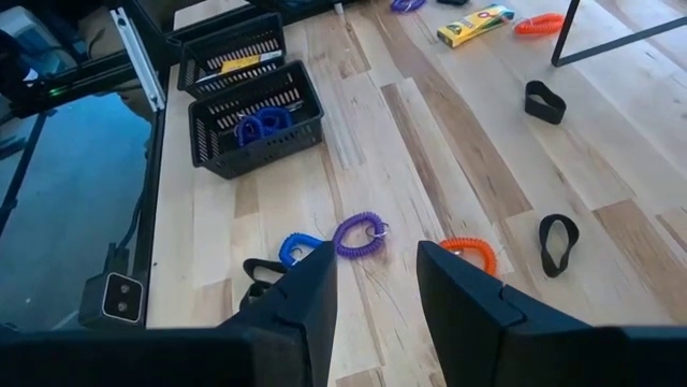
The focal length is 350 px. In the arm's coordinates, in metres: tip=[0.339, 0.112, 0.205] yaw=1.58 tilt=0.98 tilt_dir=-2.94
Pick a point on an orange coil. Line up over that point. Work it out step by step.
Orange coil: pixel (464, 245)
Going straight down, the gripper lands at: (435, 359)
Offset right in the picture ≈ 0.039 m
Offset up in the picture ≈ 0.095 m
Picture right, in the arm's axes = (cos(yaw), sin(yaw)) = (cos(1.58), sin(1.58)) = (-0.009, 1.000)
Picture up, in the arm's axes = (-sin(yaw), cos(yaw)) = (-1.000, -0.009)
Move = offset right × picture right + offset up × picture up = 0.039 × (-0.009, 1.000) + 0.095 × (-1.000, -0.009) = (-0.095, 0.038) m
Target = tip + move = (0.339, 0.112) + (-0.095, 0.038) = (0.244, 0.150) m
Length of the move = √((-0.095)² + 0.038²) = 0.102 m
Lined up already (within 0.02 m)? 0.102 ≥ 0.02, so no
